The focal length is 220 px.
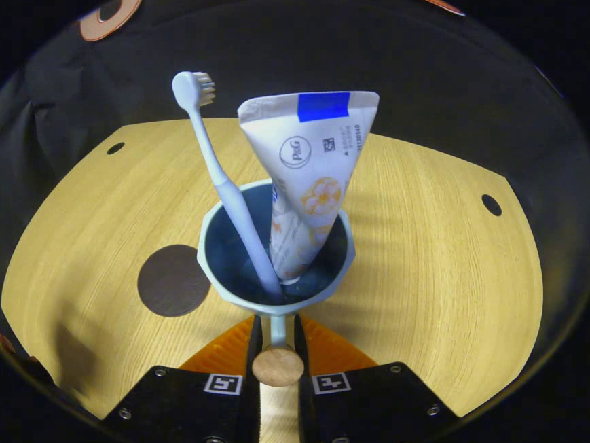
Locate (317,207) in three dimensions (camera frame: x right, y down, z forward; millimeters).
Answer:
(8, -6, 80)

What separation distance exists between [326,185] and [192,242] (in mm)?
202

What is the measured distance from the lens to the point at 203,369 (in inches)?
2.66

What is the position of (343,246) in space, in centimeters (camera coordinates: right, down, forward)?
(2.6, 1.5, 11.3)

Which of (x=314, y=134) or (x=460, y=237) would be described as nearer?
(x=314, y=134)

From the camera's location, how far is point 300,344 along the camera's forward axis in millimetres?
102

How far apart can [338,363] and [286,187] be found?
87 millimetres

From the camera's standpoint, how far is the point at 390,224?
246mm

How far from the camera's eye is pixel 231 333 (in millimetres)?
106

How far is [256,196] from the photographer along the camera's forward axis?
0.436ft

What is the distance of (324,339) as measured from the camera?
10.1 cm

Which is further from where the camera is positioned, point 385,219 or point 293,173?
point 385,219

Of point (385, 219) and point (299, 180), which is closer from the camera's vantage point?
point (299, 180)

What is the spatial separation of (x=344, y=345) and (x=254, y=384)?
0.050 metres

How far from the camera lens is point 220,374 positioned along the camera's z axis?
0.214ft

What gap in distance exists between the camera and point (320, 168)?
0.068 meters

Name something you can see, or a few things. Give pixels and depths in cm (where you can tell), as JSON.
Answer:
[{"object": "dark round coaster", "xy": [172, 289]}, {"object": "toothpaste tube", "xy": [313, 170], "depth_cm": 6.8}, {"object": "wooden desktop", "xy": [435, 259]}, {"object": "pale blue cup", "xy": [218, 272]}, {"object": "white toothbrush", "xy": [218, 177], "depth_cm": 10.0}]

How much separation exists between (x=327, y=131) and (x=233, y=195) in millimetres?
62
